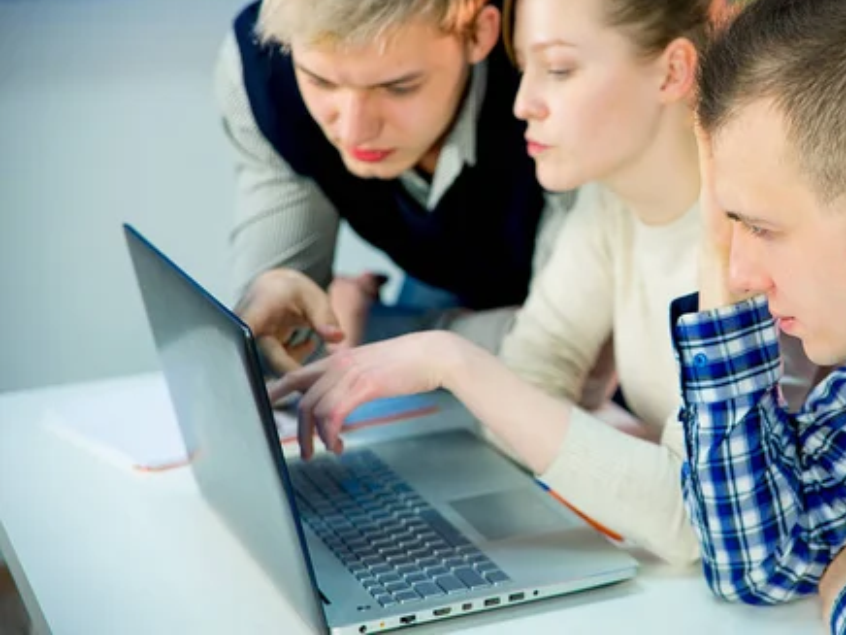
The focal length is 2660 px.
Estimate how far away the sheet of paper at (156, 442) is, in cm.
242.2
